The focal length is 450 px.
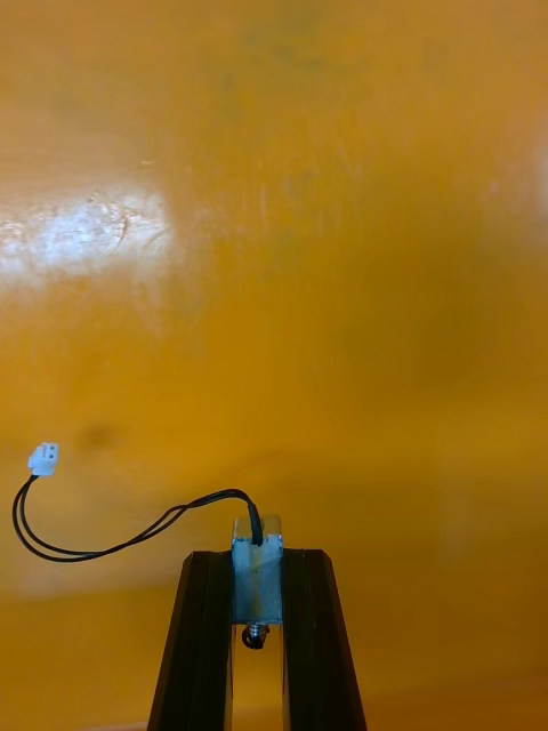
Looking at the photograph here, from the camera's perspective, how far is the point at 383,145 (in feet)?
0.343

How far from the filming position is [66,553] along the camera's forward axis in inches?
4.94

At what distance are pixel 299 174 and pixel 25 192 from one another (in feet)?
0.212

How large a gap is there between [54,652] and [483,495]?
13.4 centimetres

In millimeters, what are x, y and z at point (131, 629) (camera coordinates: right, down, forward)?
(-39, 82, 132)

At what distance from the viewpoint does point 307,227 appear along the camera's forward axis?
0.108 meters

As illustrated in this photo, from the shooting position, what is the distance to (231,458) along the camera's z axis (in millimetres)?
120

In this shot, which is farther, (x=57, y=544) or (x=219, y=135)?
(x=57, y=544)

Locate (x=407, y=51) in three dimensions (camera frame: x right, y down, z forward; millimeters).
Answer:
(32, -68, 100)

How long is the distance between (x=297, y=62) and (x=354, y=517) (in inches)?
4.56

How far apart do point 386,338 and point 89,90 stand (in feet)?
0.299

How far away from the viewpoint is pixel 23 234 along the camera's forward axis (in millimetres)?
107

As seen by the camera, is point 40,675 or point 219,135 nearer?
point 219,135

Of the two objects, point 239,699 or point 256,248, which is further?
point 239,699

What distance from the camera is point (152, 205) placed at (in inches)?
4.17

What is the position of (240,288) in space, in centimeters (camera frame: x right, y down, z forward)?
(-0.6, -1.6, 11.1)

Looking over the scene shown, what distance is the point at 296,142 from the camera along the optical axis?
0.341 ft

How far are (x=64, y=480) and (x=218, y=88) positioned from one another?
10.6cm

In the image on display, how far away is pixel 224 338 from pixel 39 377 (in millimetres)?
48

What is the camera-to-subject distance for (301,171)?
0.105 metres

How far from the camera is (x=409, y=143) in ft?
0.343
